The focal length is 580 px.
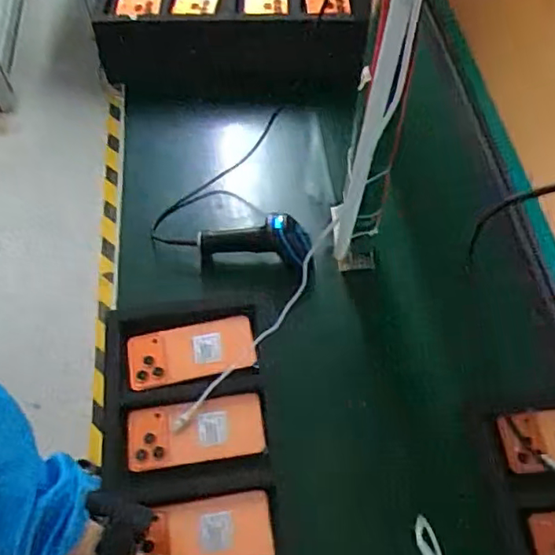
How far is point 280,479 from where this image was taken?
68.2 centimetres

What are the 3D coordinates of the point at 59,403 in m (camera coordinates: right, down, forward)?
(-0.589, 0.341, 1.569)

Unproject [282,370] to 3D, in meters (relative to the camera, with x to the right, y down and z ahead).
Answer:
(0.007, 0.121, 0.751)

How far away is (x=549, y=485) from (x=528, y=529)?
58 mm

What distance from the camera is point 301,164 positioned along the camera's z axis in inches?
42.17

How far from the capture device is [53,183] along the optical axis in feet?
6.885

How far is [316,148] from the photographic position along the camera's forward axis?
1.109m

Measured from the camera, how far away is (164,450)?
0.702 m

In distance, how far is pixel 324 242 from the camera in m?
0.988

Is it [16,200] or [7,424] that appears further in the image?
[16,200]

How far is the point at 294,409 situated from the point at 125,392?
21.5 centimetres

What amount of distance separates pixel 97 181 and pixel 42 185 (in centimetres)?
22.8

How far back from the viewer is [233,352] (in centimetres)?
76.0

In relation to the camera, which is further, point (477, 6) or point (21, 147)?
point (21, 147)

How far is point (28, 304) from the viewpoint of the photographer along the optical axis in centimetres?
174.9

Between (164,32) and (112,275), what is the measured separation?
89.5 centimetres

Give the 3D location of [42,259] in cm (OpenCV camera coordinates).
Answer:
(-74.7, -5.6, 184.3)

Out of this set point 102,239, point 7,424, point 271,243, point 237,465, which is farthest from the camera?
point 102,239

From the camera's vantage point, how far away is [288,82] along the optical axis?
1.090m

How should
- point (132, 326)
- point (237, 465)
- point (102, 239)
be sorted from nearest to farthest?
point (237, 465), point (132, 326), point (102, 239)

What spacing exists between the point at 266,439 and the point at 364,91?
429mm

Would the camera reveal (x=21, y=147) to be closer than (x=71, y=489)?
No

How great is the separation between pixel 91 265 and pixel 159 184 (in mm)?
865
